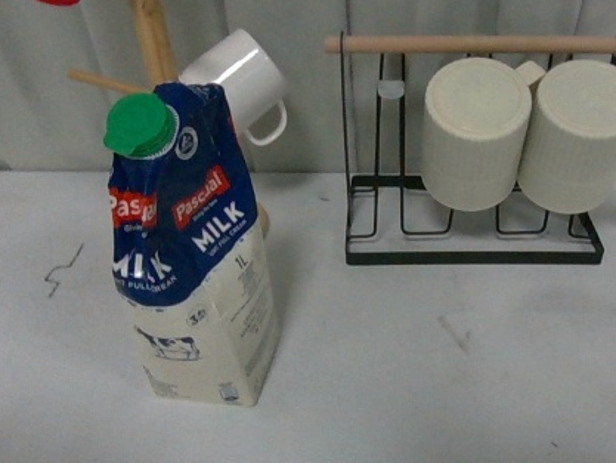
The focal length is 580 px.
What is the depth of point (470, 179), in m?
0.44
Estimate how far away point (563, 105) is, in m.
0.42
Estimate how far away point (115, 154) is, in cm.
28.7
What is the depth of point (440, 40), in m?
0.49
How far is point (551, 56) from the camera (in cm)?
51.4
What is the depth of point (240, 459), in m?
0.36
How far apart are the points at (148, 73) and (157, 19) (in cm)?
4.3
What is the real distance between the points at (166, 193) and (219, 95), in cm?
6.6
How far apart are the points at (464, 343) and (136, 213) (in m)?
0.26
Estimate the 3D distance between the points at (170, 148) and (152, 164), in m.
0.01
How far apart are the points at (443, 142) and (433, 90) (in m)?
0.04
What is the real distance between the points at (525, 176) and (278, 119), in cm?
22.1
